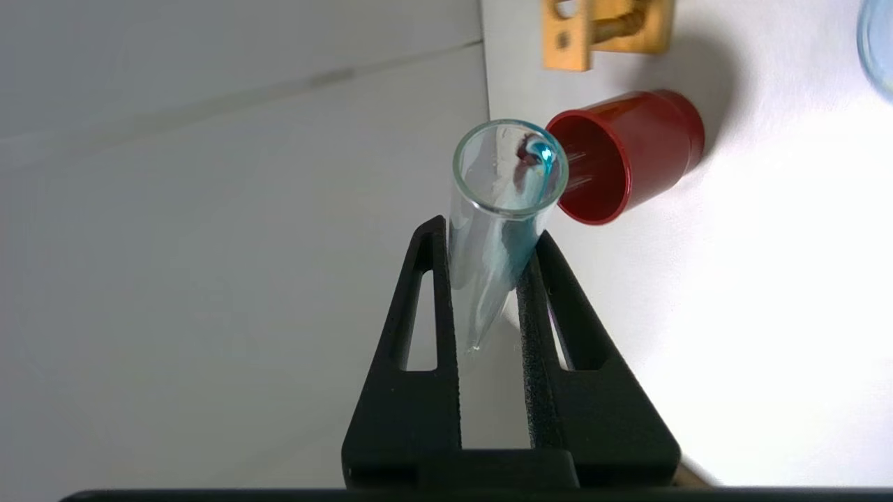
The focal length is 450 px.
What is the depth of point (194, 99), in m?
0.364
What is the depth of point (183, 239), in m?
0.402
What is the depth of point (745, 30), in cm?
27.1
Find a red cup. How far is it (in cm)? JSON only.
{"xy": [631, 138], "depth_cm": 28.2}
